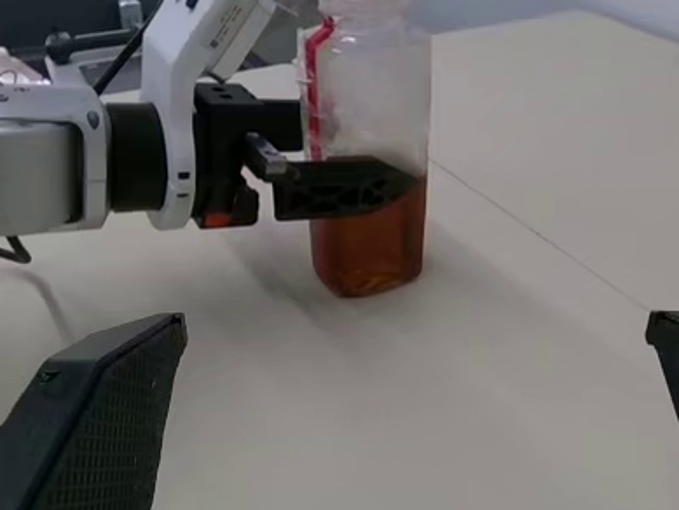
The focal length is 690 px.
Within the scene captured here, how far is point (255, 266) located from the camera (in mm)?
388

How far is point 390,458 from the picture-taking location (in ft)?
0.896

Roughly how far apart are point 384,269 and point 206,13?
0.150m

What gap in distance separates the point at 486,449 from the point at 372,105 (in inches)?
5.95

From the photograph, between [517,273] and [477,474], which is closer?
[477,474]

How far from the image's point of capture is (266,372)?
0.316 metres

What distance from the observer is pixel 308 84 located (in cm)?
29.5

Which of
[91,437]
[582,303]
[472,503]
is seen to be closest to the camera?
[91,437]

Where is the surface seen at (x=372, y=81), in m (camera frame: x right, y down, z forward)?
(0.014, -0.073, 0.291)

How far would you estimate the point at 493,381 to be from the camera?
0.308m

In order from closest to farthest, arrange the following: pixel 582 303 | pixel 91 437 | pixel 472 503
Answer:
pixel 91 437 < pixel 472 503 < pixel 582 303

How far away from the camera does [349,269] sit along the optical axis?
348 mm

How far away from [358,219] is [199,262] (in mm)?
111

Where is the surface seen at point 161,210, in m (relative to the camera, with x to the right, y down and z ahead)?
(-0.080, -0.020, 0.311)

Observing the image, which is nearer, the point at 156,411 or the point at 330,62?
the point at 156,411

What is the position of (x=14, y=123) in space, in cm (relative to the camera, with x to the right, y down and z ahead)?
(-12.3, -5.0, 26.2)

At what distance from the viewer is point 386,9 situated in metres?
0.284

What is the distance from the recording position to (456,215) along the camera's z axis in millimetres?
429

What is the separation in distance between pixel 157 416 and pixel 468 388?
0.760 feet

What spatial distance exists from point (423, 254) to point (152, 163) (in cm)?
15.2

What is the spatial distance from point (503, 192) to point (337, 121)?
0.616ft

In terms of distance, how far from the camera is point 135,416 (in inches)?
3.27

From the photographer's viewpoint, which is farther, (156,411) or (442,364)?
(442,364)
